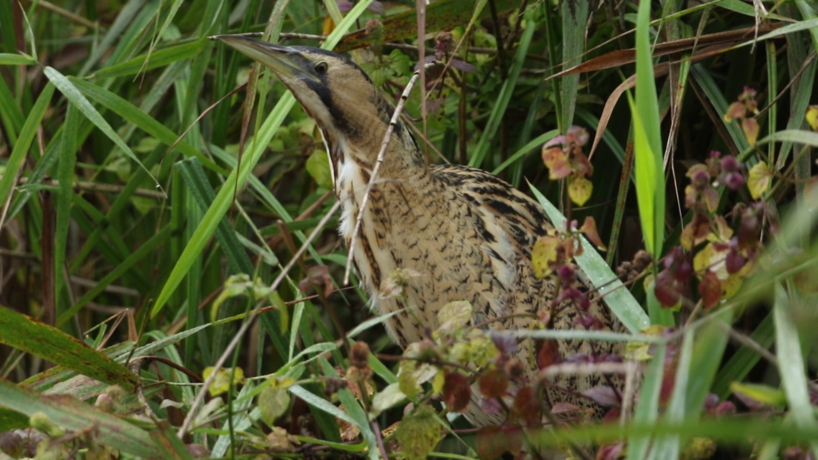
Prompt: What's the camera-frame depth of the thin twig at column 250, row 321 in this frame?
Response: Approximately 1.19 meters.

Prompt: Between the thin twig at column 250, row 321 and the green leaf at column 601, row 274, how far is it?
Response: Approximately 0.35 meters.

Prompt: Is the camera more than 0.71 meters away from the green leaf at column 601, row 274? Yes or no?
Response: Yes.

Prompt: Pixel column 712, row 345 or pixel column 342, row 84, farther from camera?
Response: Pixel column 342, row 84.

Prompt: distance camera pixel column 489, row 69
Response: Approximately 1.82 meters.

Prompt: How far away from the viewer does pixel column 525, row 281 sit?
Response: Approximately 1.64 meters.

